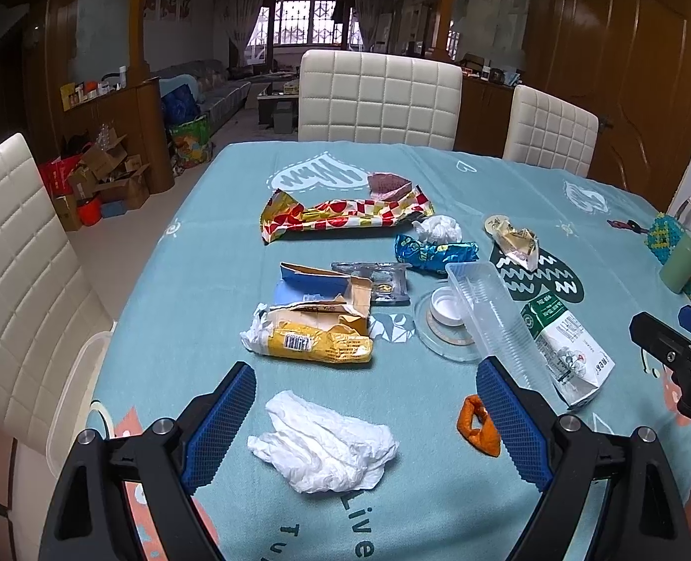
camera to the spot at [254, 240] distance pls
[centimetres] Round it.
Approximately 34 cm.
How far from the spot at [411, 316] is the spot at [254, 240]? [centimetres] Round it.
Looks like 19 cm.
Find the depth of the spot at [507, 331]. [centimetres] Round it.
Its depth is about 24 cm.
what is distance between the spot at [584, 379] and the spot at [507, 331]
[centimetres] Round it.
Just about 9 cm.
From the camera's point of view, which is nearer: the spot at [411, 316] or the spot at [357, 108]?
The spot at [411, 316] sits closer.
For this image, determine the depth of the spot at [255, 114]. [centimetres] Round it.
345 cm from the camera.
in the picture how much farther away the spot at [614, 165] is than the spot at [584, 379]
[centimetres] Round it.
Roughly 90 cm farther from the camera.
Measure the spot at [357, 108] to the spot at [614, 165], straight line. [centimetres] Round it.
Looks like 150 cm.
